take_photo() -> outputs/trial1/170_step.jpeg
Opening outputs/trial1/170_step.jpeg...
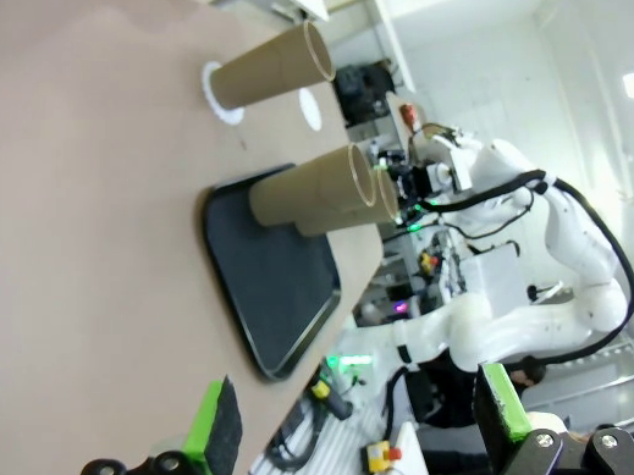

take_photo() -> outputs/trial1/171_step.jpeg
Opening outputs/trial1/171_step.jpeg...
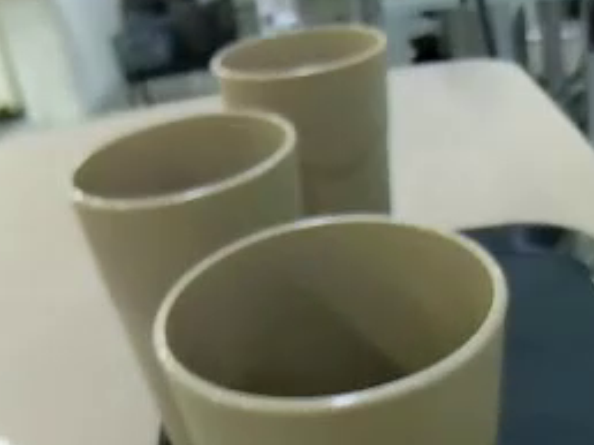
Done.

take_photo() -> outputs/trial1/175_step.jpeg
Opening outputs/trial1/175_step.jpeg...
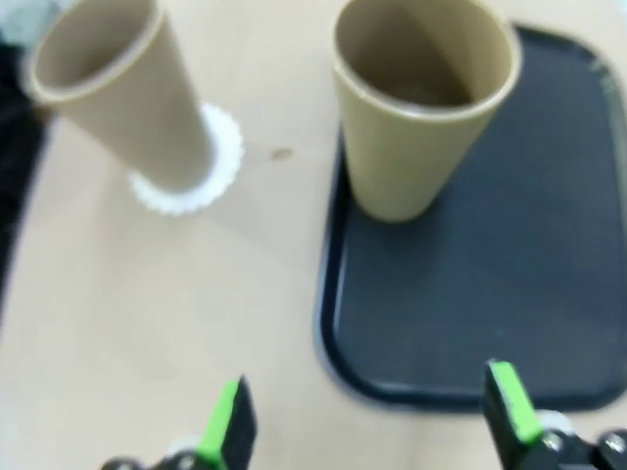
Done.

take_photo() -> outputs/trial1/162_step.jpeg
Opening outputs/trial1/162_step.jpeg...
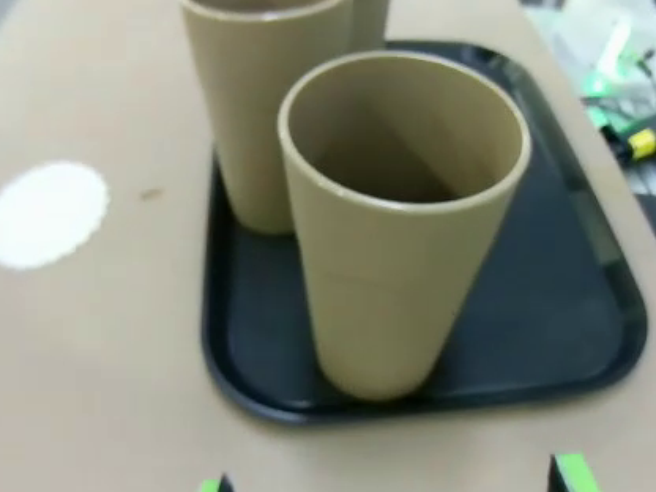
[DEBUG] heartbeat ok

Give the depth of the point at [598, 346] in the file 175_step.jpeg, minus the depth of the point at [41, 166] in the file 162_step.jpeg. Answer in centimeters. -14 cm
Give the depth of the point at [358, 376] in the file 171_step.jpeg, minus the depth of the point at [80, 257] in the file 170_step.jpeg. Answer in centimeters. -7 cm
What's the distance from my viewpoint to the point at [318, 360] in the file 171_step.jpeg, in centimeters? ~26 cm
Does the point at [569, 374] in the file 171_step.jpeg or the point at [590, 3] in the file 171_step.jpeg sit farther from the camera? the point at [590, 3] in the file 171_step.jpeg
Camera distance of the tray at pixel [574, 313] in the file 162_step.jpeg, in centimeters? ~33 cm
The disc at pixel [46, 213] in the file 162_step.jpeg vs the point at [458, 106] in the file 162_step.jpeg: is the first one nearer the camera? no
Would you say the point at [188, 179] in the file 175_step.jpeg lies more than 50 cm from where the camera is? no
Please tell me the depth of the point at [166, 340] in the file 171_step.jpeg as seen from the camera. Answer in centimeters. ~20 cm
